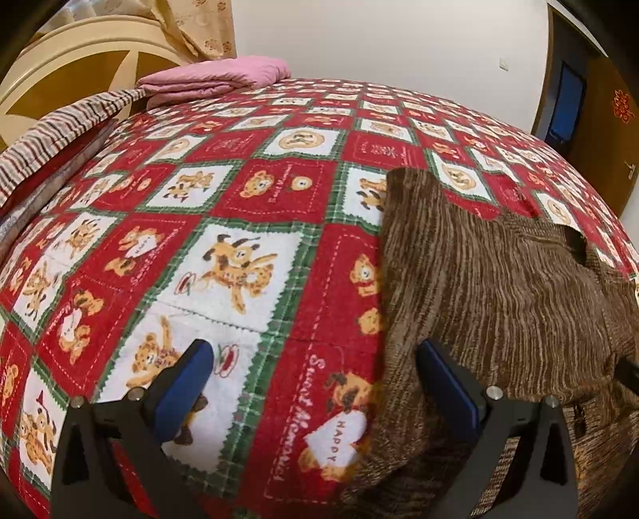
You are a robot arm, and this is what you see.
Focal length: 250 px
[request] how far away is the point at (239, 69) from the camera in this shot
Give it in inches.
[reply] 22.8 in.
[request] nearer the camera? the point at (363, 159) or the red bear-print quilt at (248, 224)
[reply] The red bear-print quilt at (248, 224).
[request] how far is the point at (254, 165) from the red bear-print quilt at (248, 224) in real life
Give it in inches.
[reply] 3.7 in.
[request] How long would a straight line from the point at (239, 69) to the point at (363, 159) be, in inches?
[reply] 28.6 in.
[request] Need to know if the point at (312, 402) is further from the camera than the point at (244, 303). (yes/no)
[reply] No.
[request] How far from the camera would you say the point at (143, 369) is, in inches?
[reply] 3.8 in.
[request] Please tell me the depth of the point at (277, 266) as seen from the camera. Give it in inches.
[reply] 5.6 in.
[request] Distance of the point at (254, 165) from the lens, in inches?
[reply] 8.9 in.
